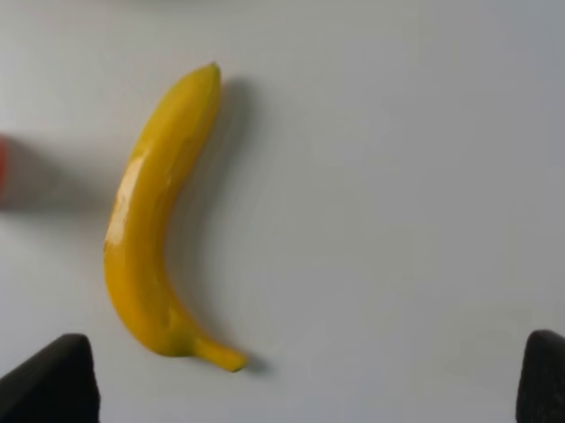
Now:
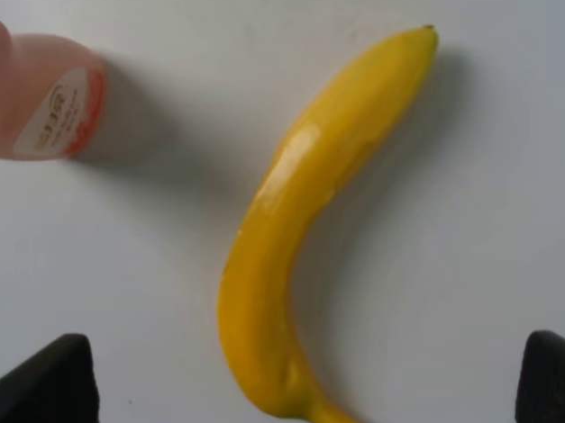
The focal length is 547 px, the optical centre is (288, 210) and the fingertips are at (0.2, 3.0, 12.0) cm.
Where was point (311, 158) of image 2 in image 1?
[149, 159]
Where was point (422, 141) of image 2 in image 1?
[235, 142]
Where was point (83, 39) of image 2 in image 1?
out of view
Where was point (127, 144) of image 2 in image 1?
[28, 193]
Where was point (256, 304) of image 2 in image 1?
[131, 265]
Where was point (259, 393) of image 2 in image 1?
[149, 337]
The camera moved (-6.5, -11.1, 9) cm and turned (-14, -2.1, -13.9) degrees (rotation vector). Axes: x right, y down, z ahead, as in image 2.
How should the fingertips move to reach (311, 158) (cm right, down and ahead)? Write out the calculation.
Same point in image 1: (149, 159)
Lens distortion: small
With the camera's turn undone = (149, 159) rotated by (14, 2.1, 13.9) degrees = (196, -12)
Parallax in y = -12 - 158 = -170 px
Pixels from centre = -12 - 210 = -222 px
Depth = (focal length × move down - pixels from centre × move ahead) / parallax = (547 × (-11.1) - (-222) × 9) / (-170) = (-6071.7 - (-1998)) / (-170) = -4073.7 / (-170) = 24.0 cm
Right of the camera = (x - centre x) × depth / focal length = (311 - 288) × 24.0 / 547 = 1.0 cm
Down from the camera = (y - centre y) × depth / focal length = (158 - 210) × 24.0 / 547 = -2.3 cm
Offset = (right, down, depth) - fingertips = (1.0, -2.3, 24.0) - (0.2, 3.0, 12.0) = (0.8, -5.3, 12.0) cm
Would closing now pinch that exact spot? no
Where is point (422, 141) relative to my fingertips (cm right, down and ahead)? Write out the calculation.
Same point in image 1: (235, 142)
Lens distortion: small
With the camera's turn undone = (235, 142) rotated by (14, 2.1, 13.9) degrees = (288, -9)
Parallax in y = -9 - 141 = -150 px
Pixels from centre = -9 - 210 = -219 px
Depth = (focal length × move down - pixels from centre × move ahead) / parallax = (547 × (-11.1) - (-219) × 9) / (-150) = (-6071.7 - (-1971)) / (-150) = -4100.7 / (-150) = 27.3 cm
Right of the camera = (x - centre x) × depth / focal length = (422 - 288) × 27.3 / 547 = 6.7 cm
Down from the camera = (y - centre y) × depth / focal length = (141 - 210) × 27.3 / 547 = -3.4 cm
Offset = (right, down, depth) - fingertips = (6.7, -3.4, 27.3) - (0.2, 3.0, 12.0) = (6.5, -6.4, 15.3) cm
Would closing now pinch that exact spot? no
